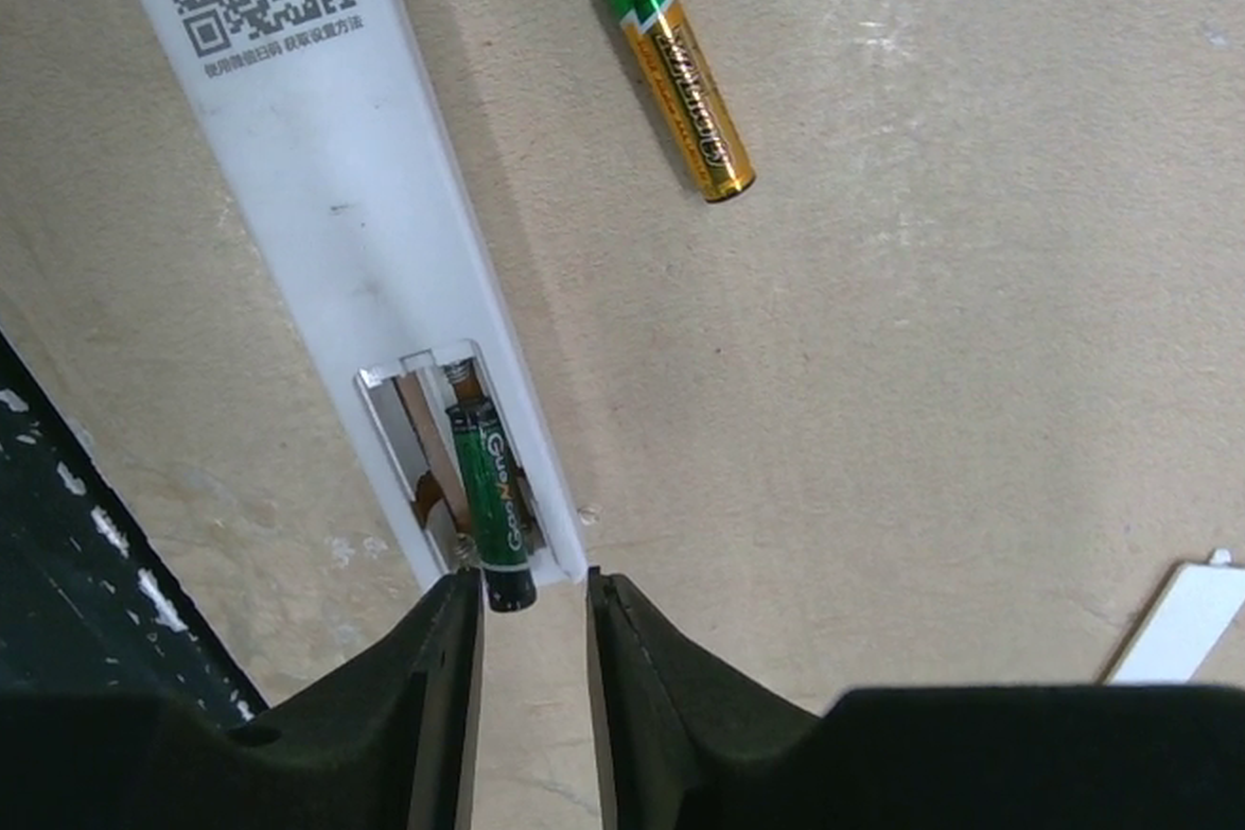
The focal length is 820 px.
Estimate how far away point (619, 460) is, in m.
0.19
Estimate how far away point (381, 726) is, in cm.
6.9
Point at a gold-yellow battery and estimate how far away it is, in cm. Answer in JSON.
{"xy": [695, 108], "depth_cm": 14.1}
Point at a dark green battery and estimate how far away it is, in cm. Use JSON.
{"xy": [483, 450], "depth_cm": 15.8}
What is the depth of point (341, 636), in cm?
20.5
